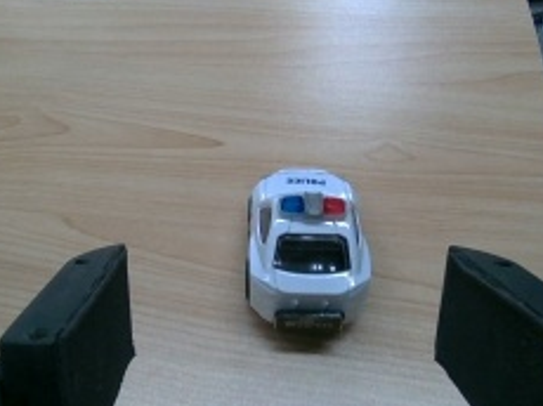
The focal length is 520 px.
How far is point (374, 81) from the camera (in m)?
0.25
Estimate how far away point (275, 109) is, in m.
0.24
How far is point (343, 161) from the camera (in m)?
0.22
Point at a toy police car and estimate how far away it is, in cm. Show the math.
Position in the image: (308, 270)
Opposite edges: (249, 251), (367, 251)
Size in pixels = 367 - 249 = 118 px
Actual size ≈ 3.8 cm
Depth = focal length * actual size / size in pixels = 520 * 3.8 / 118 = 16.7 cm
